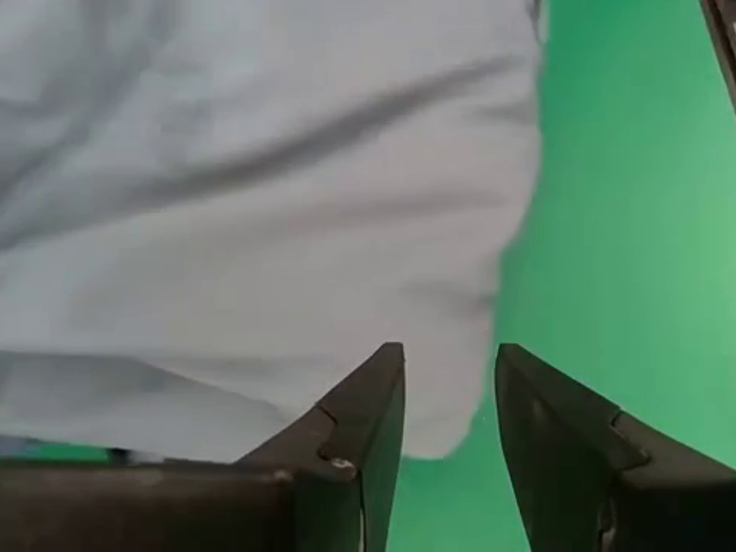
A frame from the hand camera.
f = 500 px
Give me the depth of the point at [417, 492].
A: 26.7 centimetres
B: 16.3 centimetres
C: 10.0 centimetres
A: 26.7 centimetres

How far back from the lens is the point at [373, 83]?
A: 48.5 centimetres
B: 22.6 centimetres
B: 22.6 centimetres

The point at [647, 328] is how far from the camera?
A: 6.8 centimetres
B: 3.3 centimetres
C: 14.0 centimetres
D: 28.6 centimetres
D: 28.6 centimetres

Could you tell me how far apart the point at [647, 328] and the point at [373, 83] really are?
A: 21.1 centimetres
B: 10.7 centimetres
A: 21.1 centimetres

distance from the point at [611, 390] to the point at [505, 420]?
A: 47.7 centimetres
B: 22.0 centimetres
B: 22.0 centimetres

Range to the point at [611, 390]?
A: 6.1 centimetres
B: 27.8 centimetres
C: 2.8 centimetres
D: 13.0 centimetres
B: 27.8 centimetres

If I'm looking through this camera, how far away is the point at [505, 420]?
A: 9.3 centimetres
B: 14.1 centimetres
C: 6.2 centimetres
A: 9.3 centimetres

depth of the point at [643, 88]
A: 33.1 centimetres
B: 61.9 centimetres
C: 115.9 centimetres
A: 33.1 centimetres

